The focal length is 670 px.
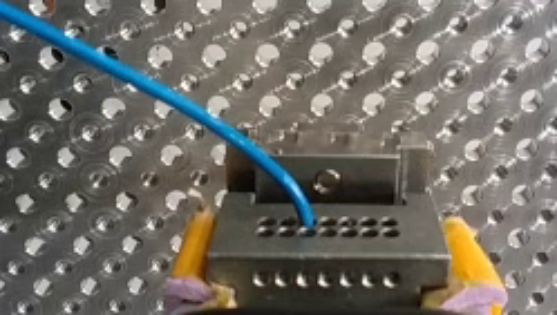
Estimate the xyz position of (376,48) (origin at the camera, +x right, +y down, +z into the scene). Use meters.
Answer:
(0.037, -0.041, 0.247)

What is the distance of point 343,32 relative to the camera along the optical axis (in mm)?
245

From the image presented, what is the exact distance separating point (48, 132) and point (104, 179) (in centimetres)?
2.8

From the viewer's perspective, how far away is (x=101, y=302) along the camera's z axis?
0.977 feet

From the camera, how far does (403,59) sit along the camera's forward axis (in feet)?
0.813

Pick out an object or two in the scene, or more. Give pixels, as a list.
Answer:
- connector (325, 237)

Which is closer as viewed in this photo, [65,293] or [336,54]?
[336,54]

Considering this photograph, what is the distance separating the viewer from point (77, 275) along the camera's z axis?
11.53 inches

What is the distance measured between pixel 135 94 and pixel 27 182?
5.9cm

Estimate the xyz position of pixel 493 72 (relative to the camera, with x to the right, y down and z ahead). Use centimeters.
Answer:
(8.1, -3.2, 24.8)

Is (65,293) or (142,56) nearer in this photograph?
(142,56)

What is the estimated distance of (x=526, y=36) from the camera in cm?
24.2

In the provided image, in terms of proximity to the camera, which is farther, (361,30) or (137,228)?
(137,228)

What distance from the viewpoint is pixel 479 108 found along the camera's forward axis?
0.254m

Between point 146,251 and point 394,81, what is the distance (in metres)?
0.125

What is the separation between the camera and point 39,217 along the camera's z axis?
283 millimetres

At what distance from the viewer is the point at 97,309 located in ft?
0.982

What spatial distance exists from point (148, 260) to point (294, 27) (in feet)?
0.383
